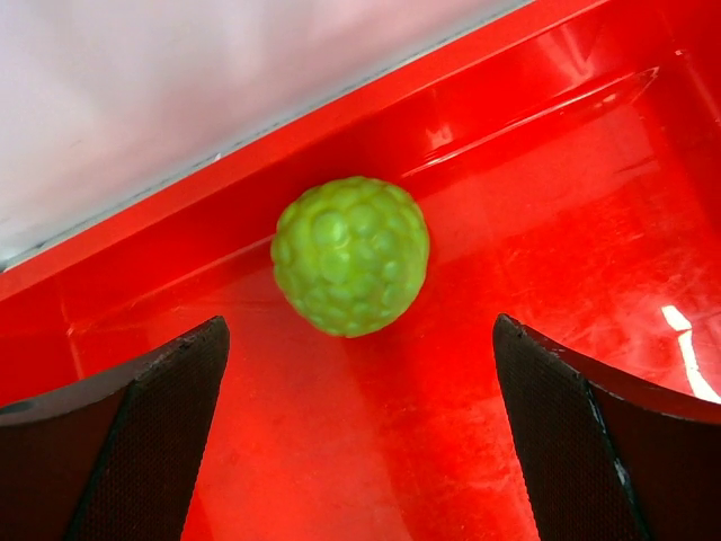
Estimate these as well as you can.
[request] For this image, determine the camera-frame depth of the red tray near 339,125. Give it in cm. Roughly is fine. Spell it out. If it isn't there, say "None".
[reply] nineteen centimetres
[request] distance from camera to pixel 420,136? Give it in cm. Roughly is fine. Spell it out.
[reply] twenty-one centimetres
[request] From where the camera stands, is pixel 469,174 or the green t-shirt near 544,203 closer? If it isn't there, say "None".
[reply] None
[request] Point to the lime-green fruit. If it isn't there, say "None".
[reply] 350,255
